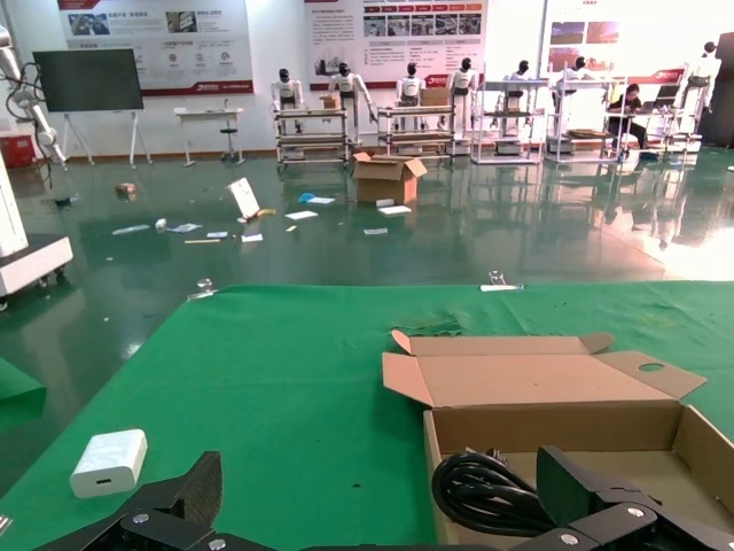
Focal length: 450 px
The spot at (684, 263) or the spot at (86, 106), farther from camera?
the spot at (86, 106)
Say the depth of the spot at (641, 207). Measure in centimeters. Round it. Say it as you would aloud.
three hundred sixty-two centimetres
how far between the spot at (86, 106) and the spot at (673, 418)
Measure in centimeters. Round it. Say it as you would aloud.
six hundred fifteen centimetres
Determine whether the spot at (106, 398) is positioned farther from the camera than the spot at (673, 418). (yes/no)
yes
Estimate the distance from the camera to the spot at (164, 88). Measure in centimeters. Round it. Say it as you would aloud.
five hundred nineteen centimetres
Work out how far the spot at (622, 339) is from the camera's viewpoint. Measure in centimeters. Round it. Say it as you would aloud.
sixty-four centimetres
